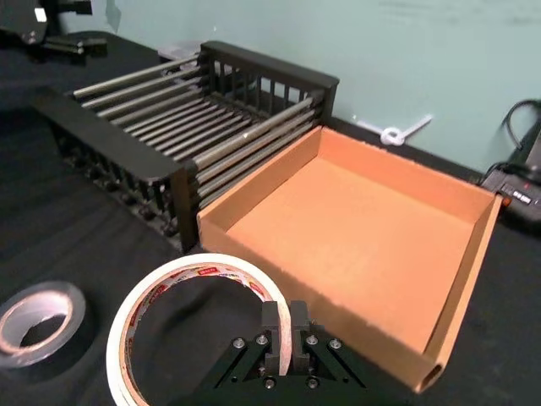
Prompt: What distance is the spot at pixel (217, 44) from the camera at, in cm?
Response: I'd estimate 46.6 cm.

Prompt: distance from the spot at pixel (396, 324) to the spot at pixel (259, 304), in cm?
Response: Around 10.4 cm, point to point.

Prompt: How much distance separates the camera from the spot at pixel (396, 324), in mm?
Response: Around 248 mm.

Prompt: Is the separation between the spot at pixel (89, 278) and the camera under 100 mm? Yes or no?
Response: No.

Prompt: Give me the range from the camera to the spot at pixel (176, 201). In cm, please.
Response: Around 25.2 cm.

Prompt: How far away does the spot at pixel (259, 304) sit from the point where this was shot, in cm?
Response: It's roughly 25.7 cm from the lens.

